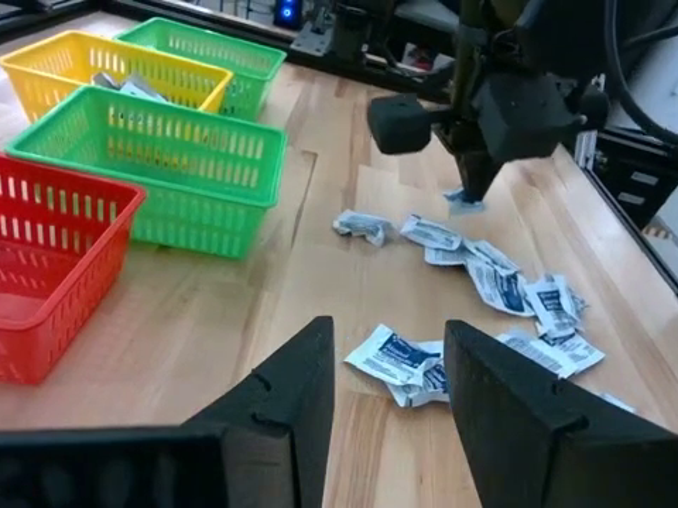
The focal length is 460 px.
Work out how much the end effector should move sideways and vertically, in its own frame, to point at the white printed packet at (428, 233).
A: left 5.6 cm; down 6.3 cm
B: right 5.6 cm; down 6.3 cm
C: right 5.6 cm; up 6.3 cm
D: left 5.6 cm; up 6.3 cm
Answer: B
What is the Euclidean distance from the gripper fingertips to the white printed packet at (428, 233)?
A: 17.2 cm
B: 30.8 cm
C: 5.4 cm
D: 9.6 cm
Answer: B
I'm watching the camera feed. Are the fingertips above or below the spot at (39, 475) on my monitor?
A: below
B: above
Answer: B
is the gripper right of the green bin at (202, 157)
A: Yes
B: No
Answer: A
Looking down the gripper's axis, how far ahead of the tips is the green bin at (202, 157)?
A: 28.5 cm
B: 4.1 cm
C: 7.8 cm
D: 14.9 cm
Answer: A
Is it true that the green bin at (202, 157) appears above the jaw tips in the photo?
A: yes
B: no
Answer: A
